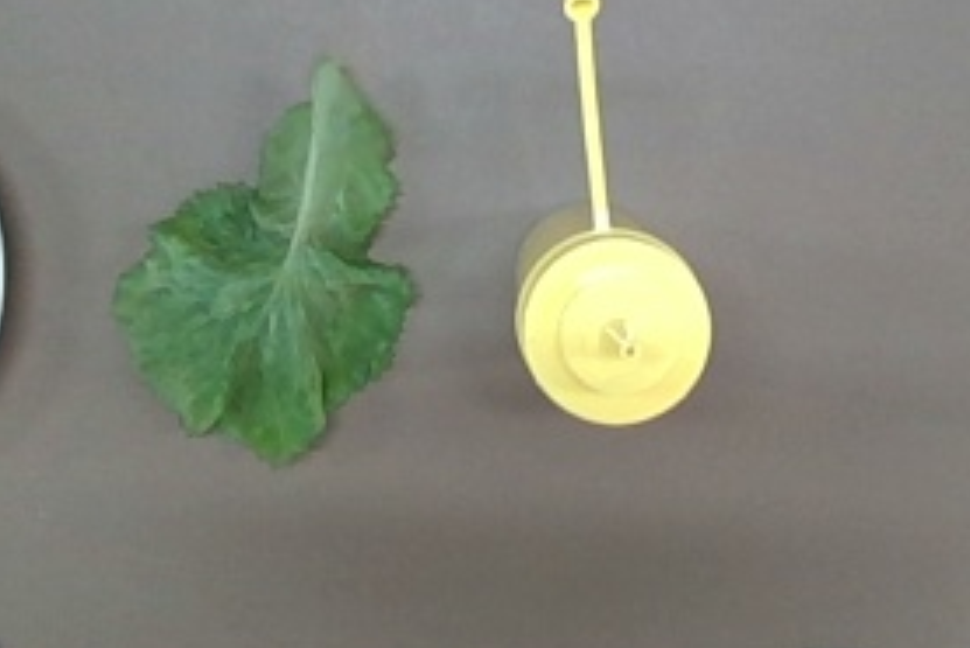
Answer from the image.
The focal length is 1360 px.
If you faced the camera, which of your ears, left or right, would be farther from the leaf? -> Left.
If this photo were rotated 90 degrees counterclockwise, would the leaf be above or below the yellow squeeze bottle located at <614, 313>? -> Below.
